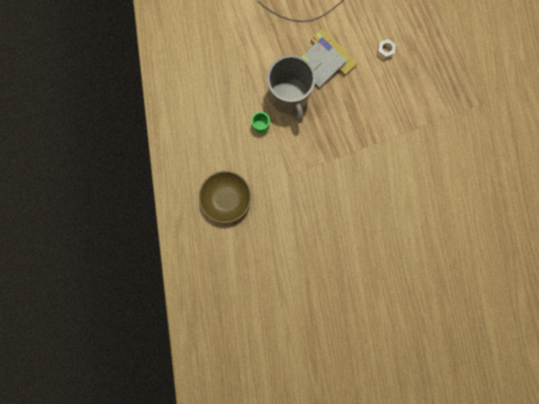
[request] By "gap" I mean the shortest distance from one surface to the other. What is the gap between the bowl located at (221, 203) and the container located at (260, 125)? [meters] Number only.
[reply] 0.094
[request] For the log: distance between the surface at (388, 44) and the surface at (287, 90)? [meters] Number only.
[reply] 0.224
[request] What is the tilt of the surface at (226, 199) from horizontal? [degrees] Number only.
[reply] 0
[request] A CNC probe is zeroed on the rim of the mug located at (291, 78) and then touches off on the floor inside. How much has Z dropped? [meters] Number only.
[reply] 0.074
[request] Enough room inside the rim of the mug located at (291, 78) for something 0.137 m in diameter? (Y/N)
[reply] N.
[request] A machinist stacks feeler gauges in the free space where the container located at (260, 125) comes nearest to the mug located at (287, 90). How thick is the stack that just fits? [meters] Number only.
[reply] 0.026
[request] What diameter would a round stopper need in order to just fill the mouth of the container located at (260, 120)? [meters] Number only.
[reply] 0.030
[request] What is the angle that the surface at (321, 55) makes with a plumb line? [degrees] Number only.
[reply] 78
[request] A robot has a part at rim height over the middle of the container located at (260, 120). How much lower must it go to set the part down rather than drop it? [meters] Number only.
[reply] 0.026
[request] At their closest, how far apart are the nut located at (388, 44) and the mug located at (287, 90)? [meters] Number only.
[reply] 0.158
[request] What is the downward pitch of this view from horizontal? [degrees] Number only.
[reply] 85
